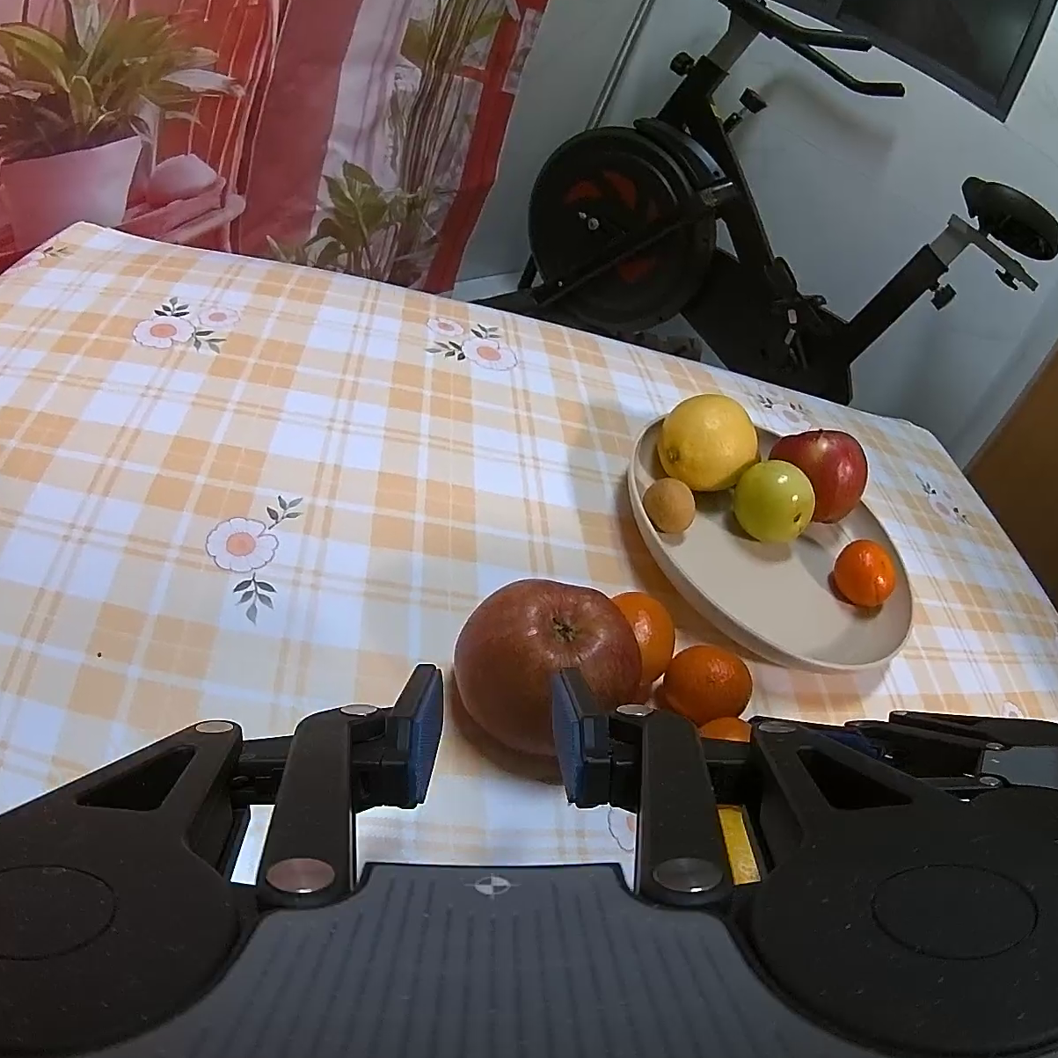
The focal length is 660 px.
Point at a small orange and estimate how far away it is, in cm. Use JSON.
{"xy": [705, 686], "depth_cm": 24.6}
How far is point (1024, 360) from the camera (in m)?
1.04
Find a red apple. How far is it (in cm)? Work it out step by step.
Position in the image: (539, 627)
Opposite edges: (466, 709), (619, 609)
Apparent size = sqrt((619 - 466)^2 + (709 - 609)^2) = 183 px
Physical size: about 6.3 cm
Depth = focal length * physical size / apparent size = 660 * 6.3 / 183 = 22.7 cm
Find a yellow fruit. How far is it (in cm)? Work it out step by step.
Position in the image: (705, 436)
Opposite edges: (672, 411), (741, 472)
Apparent size = sqrt((741 - 672)^2 + (472 - 411)^2) = 92 px
Physical size: about 5.2 cm
Depth = focal length * physical size / apparent size = 660 * 5.2 / 92 = 37.3 cm
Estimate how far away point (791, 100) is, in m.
1.16
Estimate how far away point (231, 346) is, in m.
0.36
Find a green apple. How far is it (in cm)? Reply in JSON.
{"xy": [773, 499], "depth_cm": 33.6}
